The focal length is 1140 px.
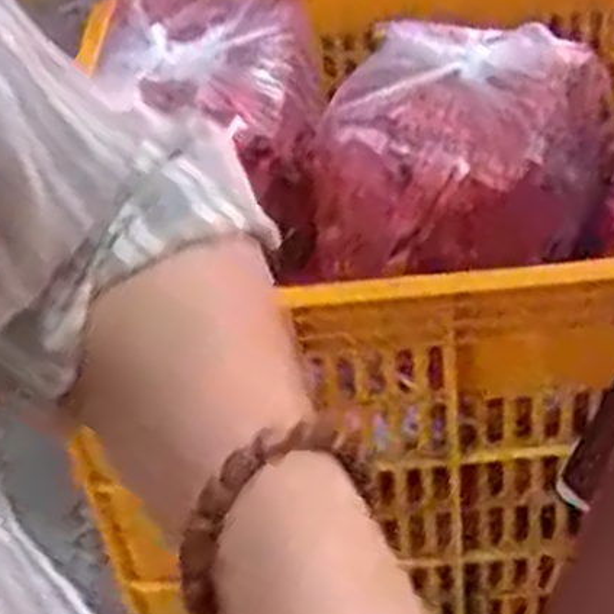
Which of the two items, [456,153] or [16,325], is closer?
[16,325]

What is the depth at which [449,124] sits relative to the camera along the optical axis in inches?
29.36

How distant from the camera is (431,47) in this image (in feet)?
2.604

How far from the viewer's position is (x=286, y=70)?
2.703 feet

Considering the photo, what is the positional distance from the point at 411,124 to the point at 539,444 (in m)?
0.249

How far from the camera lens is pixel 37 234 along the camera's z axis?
0.289 metres

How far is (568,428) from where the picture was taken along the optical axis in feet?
2.623

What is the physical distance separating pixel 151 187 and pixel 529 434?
52.6 cm

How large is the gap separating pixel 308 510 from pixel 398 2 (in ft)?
3.106

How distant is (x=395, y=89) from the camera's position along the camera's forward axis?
2.580 feet

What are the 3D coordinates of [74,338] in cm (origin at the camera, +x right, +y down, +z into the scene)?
(-6.5, 0.9, 32.8)

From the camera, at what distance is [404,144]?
0.751 m

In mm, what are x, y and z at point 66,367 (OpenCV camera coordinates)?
(-68, 17, 327)

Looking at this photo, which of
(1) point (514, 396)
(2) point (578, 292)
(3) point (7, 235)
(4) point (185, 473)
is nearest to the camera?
(3) point (7, 235)

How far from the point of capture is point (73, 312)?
1.070 ft

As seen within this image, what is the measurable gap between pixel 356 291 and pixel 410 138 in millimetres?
111

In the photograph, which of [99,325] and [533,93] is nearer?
[99,325]

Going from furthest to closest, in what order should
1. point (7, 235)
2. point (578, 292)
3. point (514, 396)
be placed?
point (514, 396) > point (578, 292) > point (7, 235)

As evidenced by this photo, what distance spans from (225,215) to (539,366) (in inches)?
18.24

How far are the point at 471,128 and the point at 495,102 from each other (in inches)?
1.04

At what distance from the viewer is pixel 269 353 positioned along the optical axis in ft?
1.022

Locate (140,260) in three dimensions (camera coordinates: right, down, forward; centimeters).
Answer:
(-4.7, -1.3, 32.8)
